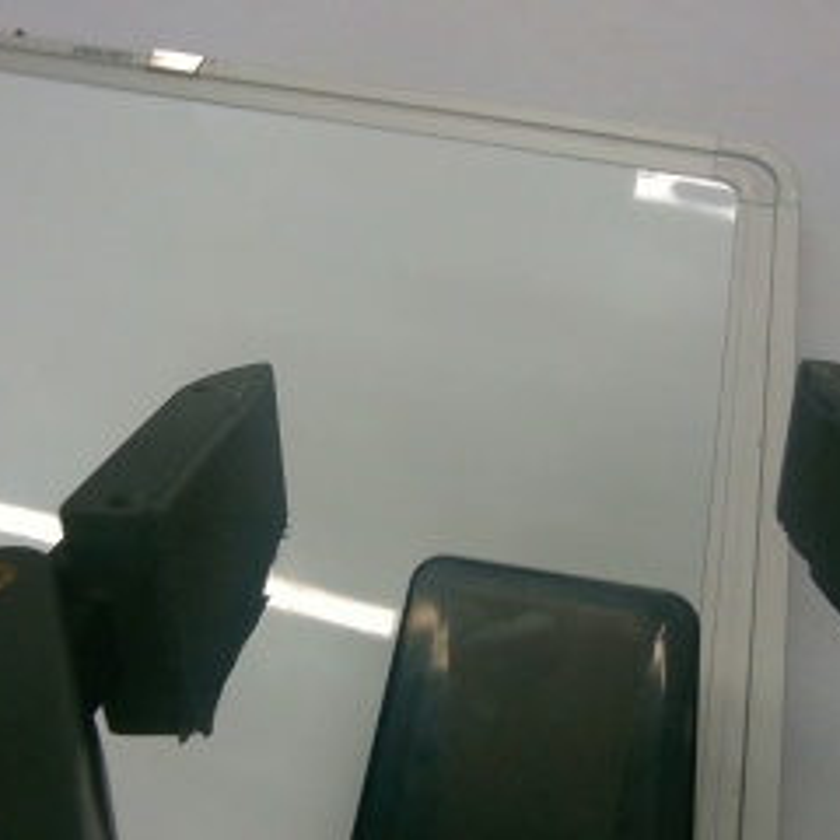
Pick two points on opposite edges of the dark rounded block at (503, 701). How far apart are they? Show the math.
Physical span ~ 5.0 cm
Edge pixels: (384, 697), (695, 708)
Apparent span = sqrt((695 - 384)**2 + (708 - 697)**2) = 311 px
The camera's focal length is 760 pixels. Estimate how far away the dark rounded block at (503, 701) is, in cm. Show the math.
Depth = focal length * physical span / apparent span = 760 * 5.0 / 311 = 12.2 cm
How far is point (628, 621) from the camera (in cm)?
12.7
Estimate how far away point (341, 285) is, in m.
0.207
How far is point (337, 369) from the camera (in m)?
0.192
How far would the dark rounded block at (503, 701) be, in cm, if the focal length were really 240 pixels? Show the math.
Depth = focal length * physical span / apparent span = 240 * 5.0 / 311 = 3.9 cm
